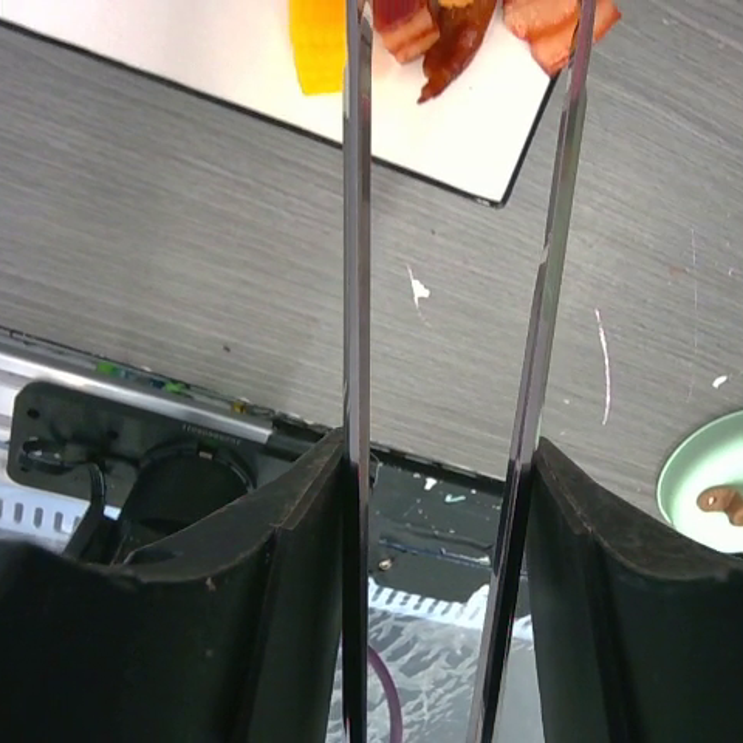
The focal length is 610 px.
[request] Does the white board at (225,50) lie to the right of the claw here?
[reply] Nope.
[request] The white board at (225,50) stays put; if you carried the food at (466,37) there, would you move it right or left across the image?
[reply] Left.
